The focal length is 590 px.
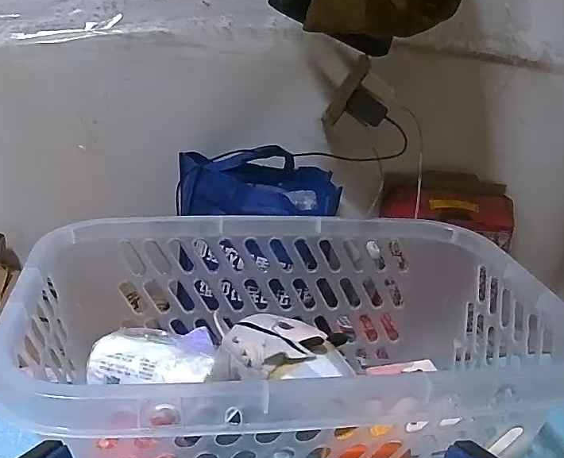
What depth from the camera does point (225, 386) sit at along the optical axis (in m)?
0.201

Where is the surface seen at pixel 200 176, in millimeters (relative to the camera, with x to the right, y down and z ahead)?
(-129, -85, 939)

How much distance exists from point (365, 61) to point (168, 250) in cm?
69.4

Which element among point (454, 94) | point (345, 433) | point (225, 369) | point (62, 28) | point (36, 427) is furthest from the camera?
point (454, 94)

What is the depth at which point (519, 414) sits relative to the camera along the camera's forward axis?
9.53 inches

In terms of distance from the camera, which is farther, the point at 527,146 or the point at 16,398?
the point at 527,146

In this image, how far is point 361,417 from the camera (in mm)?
206

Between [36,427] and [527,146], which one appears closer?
[36,427]

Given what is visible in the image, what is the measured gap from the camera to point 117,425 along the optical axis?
19.0 cm

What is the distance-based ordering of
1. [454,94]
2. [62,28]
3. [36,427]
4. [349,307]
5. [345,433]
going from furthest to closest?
[454,94] → [62,28] → [349,307] → [345,433] → [36,427]

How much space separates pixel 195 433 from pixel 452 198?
37.09 inches

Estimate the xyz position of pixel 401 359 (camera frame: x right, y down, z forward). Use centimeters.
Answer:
(8.6, 9.2, 41.2)

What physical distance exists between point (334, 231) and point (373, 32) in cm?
49.7

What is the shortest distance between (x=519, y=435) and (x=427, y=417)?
0.077 metres

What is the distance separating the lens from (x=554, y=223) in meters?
1.145

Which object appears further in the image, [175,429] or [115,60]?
[115,60]

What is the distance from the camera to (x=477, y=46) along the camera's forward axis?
1003mm

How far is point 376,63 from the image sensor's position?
0.987 m

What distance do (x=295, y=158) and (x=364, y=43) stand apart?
249 mm

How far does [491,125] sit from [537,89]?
12.2cm

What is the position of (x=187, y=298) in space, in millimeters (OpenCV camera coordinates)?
(-60, 43, 370)

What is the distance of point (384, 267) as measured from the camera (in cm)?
39.0

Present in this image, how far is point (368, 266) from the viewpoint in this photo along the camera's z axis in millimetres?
388
